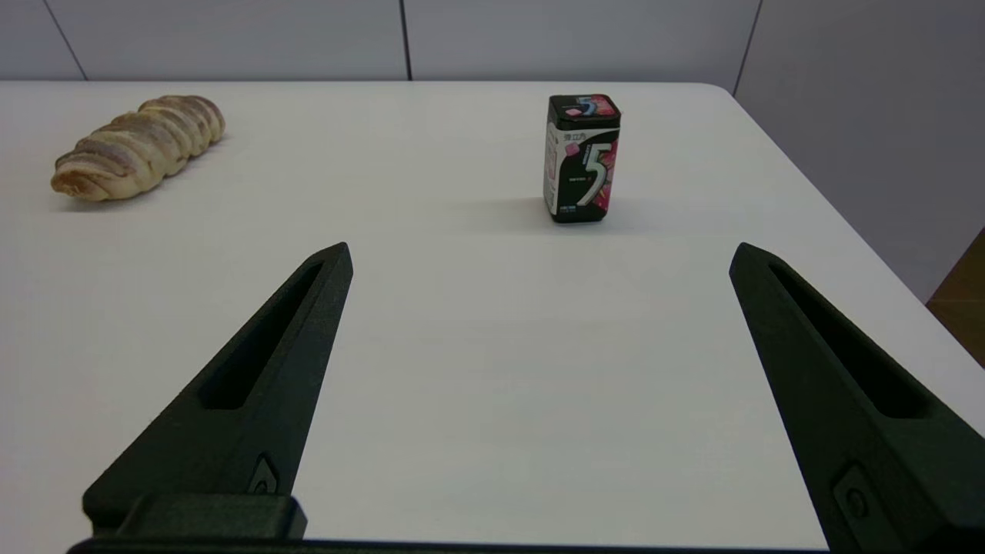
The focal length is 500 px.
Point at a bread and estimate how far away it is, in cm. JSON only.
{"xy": [138, 148], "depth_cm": 38.5}
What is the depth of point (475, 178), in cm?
42.2
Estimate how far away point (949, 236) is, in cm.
77.5
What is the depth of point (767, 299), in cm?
11.0
